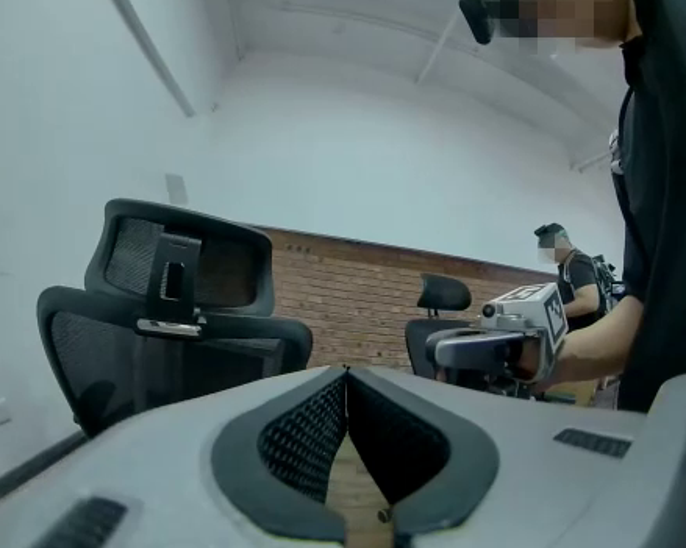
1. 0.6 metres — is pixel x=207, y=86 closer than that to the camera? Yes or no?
no
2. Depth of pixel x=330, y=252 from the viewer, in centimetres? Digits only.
177.9
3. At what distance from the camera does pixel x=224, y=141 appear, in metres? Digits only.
1.576
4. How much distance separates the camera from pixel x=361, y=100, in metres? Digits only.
1.730
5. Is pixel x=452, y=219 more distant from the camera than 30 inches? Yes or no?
yes
